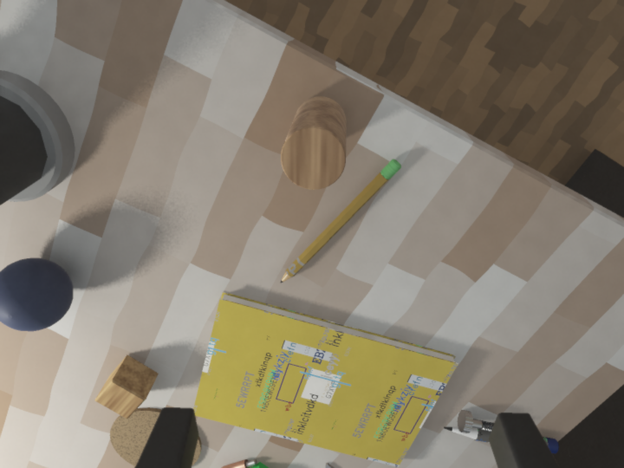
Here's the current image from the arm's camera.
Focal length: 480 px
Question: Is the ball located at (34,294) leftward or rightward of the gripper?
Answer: Compared with the jaws, the ball located at (34,294) is off to the left.

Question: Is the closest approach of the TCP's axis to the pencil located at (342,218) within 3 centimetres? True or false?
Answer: false

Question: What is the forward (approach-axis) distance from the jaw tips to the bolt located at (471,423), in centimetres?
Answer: In the pointing direction, the distance still to close between the jaws and the bolt located at (471,423) is 18.1 centimetres.

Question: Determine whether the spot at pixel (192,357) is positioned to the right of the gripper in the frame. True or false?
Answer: false

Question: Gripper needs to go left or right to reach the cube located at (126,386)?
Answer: To bring the tool in line with the cube located at (126,386), nudge it left.

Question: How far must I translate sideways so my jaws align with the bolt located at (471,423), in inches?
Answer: Taken left-right from the claw, the bolt located at (471,423) is located 5.2 inches right.

